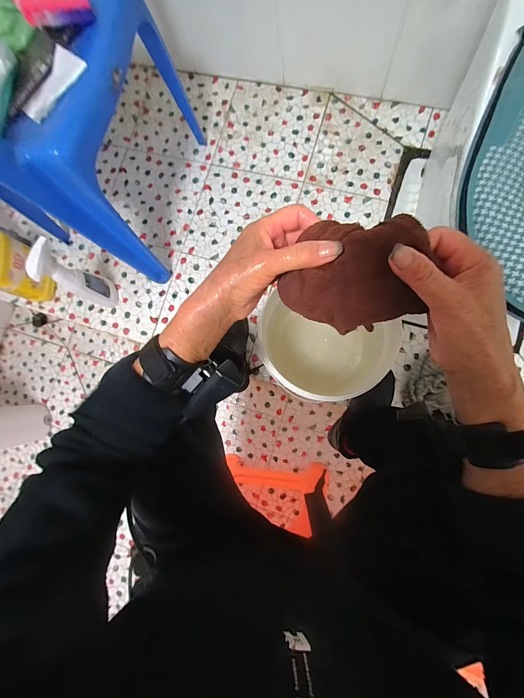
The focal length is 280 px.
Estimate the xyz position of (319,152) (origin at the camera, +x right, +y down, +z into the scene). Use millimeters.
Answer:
(171, -589, 829)

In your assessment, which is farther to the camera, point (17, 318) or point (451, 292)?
point (17, 318)

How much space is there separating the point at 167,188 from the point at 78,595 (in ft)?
3.24

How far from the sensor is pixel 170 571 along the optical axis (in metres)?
0.29

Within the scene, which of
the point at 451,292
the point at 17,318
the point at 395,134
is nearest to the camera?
the point at 451,292

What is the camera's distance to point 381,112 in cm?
81.6

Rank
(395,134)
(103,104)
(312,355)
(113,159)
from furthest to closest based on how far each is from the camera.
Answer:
(113,159) → (395,134) → (312,355) → (103,104)

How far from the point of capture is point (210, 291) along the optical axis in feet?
0.75

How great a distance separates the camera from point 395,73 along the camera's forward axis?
2.426ft

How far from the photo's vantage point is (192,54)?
846mm

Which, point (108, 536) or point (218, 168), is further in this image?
point (218, 168)

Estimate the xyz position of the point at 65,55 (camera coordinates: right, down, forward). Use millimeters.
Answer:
(-335, -501, 472)

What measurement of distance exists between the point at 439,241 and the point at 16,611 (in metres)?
0.37

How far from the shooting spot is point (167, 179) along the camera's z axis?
2.911 ft

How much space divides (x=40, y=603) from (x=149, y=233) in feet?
2.94

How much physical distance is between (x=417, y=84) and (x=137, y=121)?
0.85 meters

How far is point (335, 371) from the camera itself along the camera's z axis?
0.73m

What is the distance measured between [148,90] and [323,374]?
3.627 feet

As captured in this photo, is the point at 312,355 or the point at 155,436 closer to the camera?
the point at 155,436

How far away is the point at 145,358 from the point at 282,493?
2.854 ft

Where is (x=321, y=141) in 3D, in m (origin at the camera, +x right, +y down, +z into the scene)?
(0.179, -0.624, 0.831)

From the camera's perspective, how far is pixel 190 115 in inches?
30.47

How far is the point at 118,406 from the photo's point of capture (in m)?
0.25
